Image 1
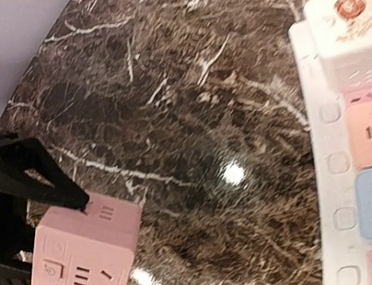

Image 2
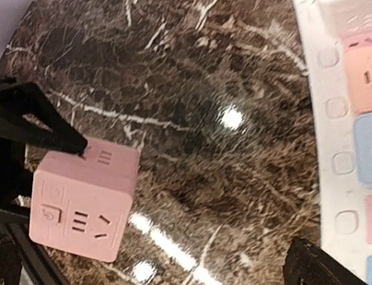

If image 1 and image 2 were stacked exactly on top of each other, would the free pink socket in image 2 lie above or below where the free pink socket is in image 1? above
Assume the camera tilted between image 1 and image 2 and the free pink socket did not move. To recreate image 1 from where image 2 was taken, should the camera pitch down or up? up
